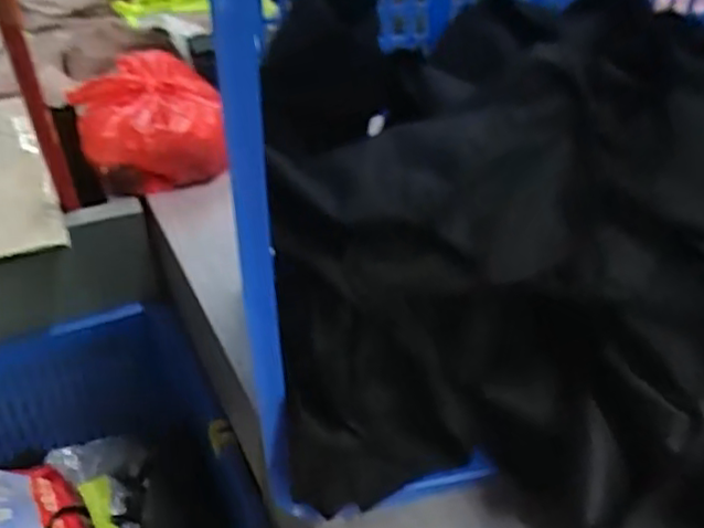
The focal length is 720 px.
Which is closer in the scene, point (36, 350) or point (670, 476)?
point (670, 476)

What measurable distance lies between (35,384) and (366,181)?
66.2 centimetres

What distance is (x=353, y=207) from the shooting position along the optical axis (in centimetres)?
40.0

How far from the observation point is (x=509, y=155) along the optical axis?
0.423 m

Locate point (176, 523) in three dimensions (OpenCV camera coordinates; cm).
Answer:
(-24.2, 35.6, 99.3)

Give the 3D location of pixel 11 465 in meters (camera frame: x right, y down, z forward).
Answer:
(-0.436, 0.258, 0.924)

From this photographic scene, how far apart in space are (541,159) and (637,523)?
0.215 meters

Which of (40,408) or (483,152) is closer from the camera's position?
(483,152)

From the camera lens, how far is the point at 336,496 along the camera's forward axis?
476mm

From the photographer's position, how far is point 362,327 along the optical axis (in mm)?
448

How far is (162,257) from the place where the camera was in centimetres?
82.0

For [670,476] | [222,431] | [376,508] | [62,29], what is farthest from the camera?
[62,29]

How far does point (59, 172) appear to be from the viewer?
0.860 m

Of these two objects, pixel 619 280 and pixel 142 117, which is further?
pixel 142 117

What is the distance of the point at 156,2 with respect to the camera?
4.222 feet

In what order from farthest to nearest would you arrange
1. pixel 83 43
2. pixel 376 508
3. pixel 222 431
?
pixel 83 43 > pixel 222 431 > pixel 376 508

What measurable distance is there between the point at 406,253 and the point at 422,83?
0.170 m

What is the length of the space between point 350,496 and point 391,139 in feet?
0.772

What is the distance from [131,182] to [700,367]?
0.658 meters

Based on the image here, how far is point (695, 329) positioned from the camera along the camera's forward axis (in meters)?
0.422

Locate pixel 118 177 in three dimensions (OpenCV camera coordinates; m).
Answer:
(-0.278, -0.103, 0.862)

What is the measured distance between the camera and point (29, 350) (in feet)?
2.852

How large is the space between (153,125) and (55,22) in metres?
0.507
